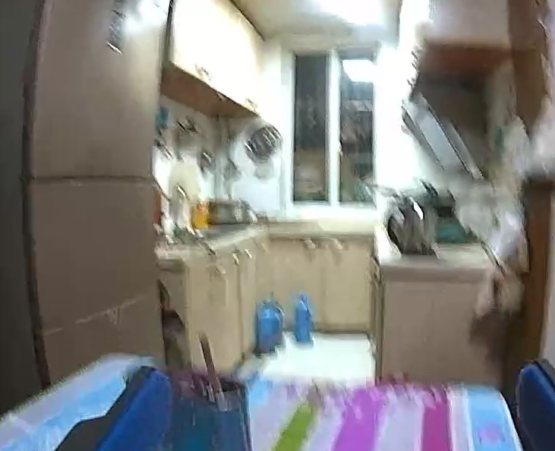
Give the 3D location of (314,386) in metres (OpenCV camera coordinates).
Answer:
(0.062, 0.285, 0.795)

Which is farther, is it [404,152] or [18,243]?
[404,152]

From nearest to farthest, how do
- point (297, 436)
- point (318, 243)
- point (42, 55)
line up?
point (297, 436) < point (42, 55) < point (318, 243)

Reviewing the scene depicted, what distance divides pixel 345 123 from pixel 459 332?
2442 millimetres

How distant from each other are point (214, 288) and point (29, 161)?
4.644ft

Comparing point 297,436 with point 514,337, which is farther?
point 514,337

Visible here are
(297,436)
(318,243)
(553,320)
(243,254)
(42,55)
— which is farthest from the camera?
(318,243)

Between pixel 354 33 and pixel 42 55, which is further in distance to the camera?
pixel 354 33

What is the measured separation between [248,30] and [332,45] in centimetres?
81.7

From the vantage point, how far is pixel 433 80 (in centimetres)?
226.8

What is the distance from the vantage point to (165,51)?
2.084 metres

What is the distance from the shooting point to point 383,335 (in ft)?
5.877

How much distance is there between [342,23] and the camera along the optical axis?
3322 millimetres

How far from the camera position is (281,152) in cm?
378.2

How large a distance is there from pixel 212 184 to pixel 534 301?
8.855 feet

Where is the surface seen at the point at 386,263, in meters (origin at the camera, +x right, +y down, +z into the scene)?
(0.427, 0.147, 1.790)

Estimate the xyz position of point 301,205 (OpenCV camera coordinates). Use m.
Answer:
(0.194, -0.167, 3.881)

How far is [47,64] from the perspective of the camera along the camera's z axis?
99.3 centimetres

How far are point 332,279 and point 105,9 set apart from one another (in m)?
2.512

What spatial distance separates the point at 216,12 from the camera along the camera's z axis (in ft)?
8.534

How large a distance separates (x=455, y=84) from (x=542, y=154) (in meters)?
1.099

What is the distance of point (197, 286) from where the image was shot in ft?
6.805

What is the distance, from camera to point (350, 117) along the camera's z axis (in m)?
3.776
